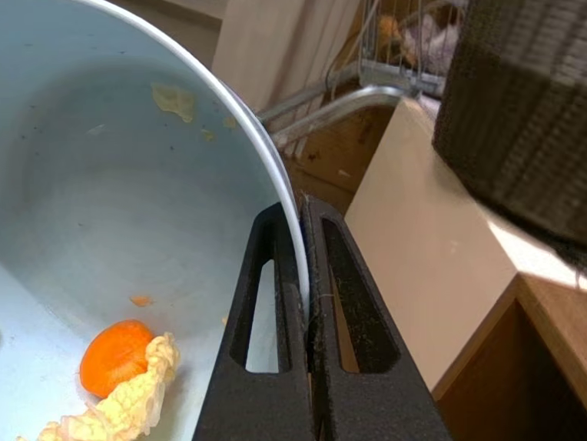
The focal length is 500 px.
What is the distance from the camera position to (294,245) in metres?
0.109

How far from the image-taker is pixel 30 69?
13.2cm

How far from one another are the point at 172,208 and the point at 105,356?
0.052 m

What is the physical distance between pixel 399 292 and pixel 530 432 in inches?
10.23

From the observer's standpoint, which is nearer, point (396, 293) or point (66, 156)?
point (66, 156)

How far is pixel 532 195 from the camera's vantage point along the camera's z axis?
0.552 meters

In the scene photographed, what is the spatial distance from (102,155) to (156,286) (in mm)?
48

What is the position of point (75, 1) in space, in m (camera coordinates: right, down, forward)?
(-0.047, -0.047, 0.104)

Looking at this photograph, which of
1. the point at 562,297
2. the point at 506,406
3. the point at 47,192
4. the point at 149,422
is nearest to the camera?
the point at 149,422

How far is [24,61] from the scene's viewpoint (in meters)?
0.128

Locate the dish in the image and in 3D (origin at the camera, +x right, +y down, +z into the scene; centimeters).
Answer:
(32, 187), at (-8.7, -1.1, 15.9)

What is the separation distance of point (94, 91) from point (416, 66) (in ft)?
3.343

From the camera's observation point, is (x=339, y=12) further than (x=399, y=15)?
Yes

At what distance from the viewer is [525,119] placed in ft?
1.776

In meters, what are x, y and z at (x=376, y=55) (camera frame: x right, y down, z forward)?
(0.179, -0.357, 1.099)

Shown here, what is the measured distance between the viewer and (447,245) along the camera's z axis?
2.164 feet

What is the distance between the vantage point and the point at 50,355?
6.19 inches

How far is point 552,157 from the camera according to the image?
20.86 inches
